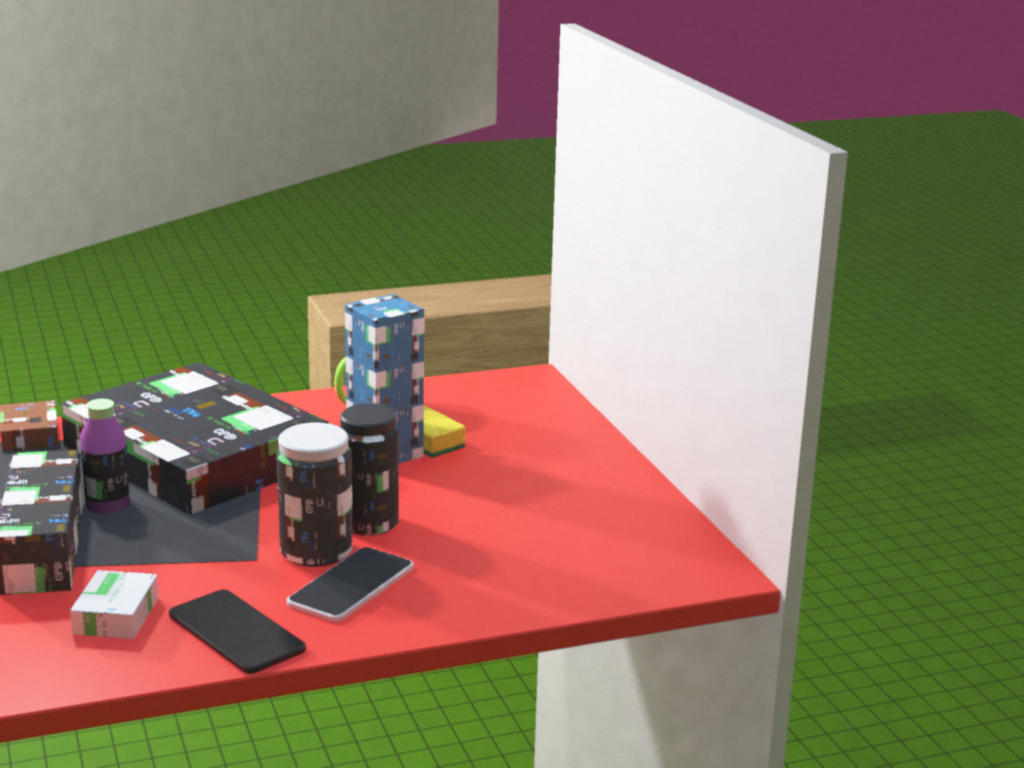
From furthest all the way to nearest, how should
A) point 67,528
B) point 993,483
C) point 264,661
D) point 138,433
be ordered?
1. point 993,483
2. point 138,433
3. point 67,528
4. point 264,661

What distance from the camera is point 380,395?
2018 millimetres

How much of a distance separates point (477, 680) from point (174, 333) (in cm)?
197.3

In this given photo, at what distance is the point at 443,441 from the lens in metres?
2.092

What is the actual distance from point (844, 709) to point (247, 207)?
3.466 metres

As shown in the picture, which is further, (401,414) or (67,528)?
(401,414)

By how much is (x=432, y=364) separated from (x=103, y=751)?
1.137 metres

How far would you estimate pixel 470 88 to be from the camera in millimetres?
6889

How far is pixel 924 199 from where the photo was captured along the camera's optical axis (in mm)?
6145

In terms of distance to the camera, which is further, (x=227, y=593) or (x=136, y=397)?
(x=136, y=397)

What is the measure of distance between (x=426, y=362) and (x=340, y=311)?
21.4 centimetres

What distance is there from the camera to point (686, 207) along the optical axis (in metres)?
1.918

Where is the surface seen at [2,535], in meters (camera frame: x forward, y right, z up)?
(1.717, -0.532, -0.158)

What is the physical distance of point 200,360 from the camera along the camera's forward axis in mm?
4453

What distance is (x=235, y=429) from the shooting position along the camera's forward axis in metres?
2.011

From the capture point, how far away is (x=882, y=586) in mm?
3383

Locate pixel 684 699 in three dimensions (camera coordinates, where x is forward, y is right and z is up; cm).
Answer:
(207.5, 21.8, -39.8)
